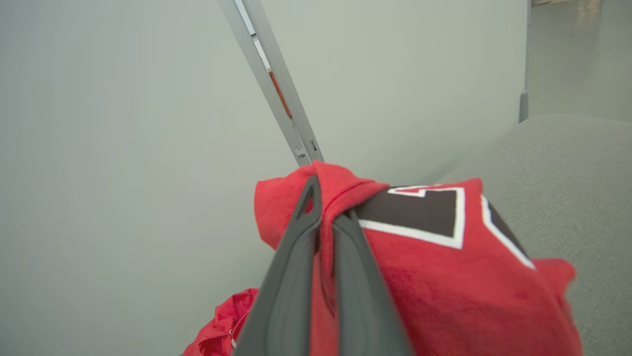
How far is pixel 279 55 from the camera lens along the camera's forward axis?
557 millimetres

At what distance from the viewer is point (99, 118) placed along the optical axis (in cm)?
46.8

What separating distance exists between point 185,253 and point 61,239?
266 millimetres

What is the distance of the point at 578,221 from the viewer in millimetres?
380

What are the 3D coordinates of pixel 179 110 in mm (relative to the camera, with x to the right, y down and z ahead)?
(-300, -125, 519)

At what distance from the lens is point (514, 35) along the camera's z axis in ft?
2.62

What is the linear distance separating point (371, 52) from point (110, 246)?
0.81m

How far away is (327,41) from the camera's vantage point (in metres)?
0.59

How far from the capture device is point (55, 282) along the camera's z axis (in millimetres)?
533

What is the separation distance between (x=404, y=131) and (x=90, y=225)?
86.2cm

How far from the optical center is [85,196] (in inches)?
19.79

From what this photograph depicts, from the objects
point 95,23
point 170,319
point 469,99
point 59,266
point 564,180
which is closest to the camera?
point 95,23

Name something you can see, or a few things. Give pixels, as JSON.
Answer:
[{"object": "garment", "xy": [434, 267]}]

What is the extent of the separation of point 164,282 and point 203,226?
19.7 centimetres

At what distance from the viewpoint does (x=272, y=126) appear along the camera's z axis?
60.8 cm

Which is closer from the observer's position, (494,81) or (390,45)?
(390,45)

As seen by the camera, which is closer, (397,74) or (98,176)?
(98,176)

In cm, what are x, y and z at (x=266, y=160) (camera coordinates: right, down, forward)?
(-13.3, -2.0, 63.2)
